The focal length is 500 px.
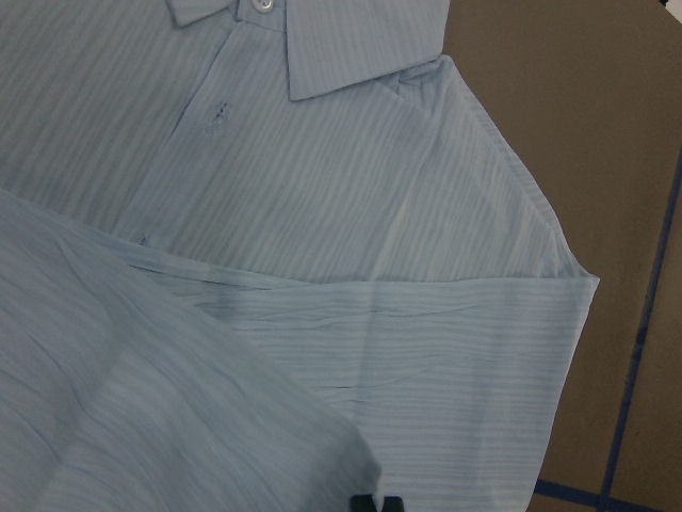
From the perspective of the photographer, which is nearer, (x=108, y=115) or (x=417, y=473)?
(x=108, y=115)

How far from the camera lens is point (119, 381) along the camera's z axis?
0.204 meters

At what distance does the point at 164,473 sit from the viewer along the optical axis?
0.196 m

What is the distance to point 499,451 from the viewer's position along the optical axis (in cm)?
31.2

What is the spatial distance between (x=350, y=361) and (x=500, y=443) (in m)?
0.118

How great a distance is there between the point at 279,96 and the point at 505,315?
0.199 m

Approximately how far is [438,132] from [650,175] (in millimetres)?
216

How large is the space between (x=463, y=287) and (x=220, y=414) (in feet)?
0.591

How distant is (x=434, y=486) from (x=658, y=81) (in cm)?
37.4

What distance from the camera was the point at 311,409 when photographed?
0.191 m

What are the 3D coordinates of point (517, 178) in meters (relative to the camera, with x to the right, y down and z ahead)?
(0.120, -0.055, 0.340)

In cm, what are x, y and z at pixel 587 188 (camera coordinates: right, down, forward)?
(18.5, -5.3, 37.3)

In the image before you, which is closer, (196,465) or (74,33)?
(196,465)

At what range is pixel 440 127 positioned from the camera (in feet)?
1.023

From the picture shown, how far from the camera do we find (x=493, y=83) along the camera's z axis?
1.097 ft

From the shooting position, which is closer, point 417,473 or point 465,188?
point 417,473

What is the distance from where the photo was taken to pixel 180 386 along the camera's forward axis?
201mm

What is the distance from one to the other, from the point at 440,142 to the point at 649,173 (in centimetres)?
21.3

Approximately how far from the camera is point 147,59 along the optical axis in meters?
0.237

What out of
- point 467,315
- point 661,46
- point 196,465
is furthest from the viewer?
point 661,46

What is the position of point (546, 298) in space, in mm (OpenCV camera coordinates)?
(141, 27, 342)

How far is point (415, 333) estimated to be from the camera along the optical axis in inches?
11.76

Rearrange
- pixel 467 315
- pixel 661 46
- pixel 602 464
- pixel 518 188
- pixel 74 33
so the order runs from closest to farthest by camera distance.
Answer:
pixel 74 33, pixel 467 315, pixel 518 188, pixel 602 464, pixel 661 46
